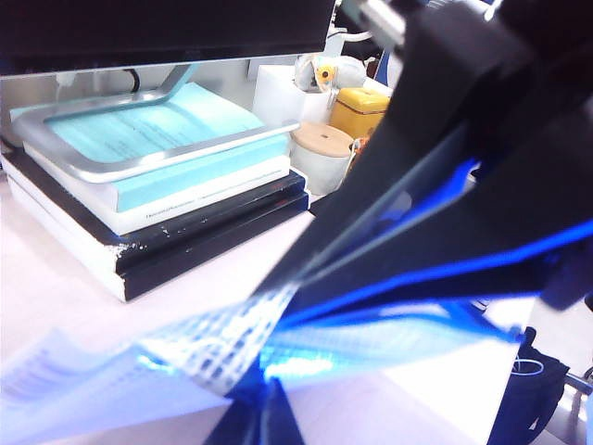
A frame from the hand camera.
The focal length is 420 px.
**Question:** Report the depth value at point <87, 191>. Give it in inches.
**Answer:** 15.6 in

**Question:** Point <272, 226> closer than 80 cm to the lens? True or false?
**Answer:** True

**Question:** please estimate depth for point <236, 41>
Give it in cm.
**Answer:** 48.5 cm

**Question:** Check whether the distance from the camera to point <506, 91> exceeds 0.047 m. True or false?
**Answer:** True

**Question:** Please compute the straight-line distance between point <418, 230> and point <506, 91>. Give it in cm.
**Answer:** 4.2 cm

